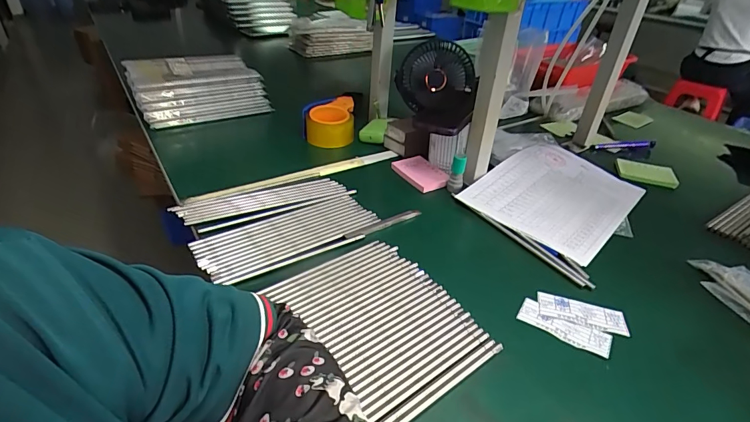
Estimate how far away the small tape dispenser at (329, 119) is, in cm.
85.5
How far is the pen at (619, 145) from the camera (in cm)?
87.4
